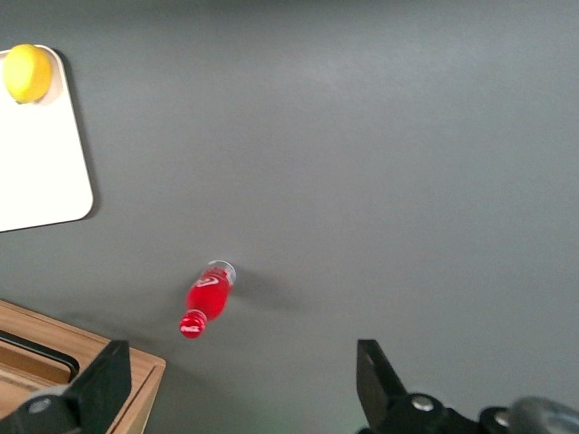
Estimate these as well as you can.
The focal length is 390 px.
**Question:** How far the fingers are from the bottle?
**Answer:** About 376 mm

